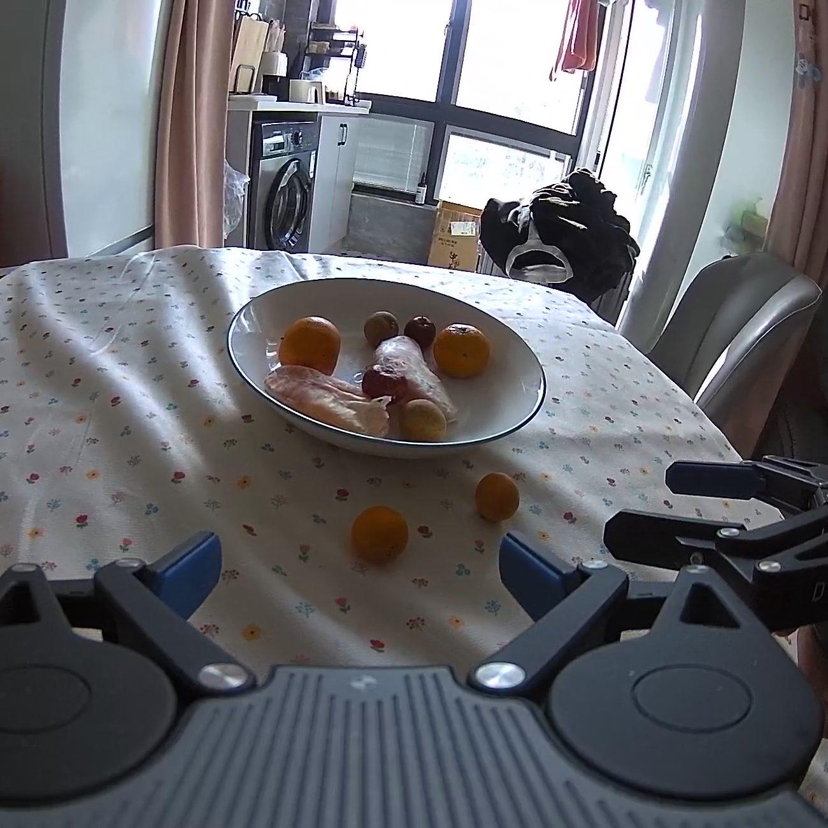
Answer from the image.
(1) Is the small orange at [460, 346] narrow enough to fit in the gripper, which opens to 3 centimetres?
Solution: no
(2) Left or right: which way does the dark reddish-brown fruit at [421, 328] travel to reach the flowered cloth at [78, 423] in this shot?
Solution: left
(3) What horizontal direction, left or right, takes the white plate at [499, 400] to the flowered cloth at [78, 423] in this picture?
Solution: left
